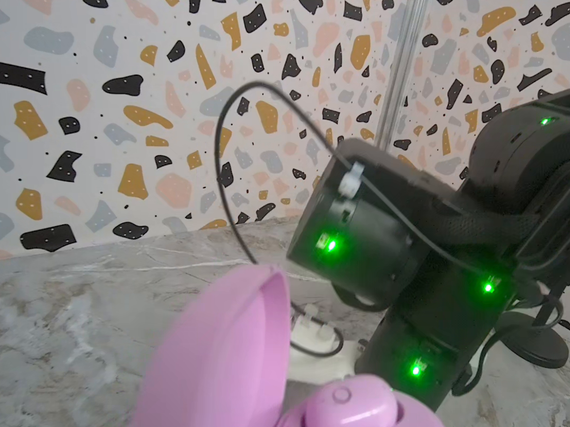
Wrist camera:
- Estimate, in the real 3D scene, the distance from the surface at (226,140) to the surface at (492,139).
- About 21.3 inches.
- So how far away from us is the surface at (306,101) in this picture?
- About 29.1 inches.
- I'd like the distance from the camera to the surface at (498,24).
- About 26.7 inches.
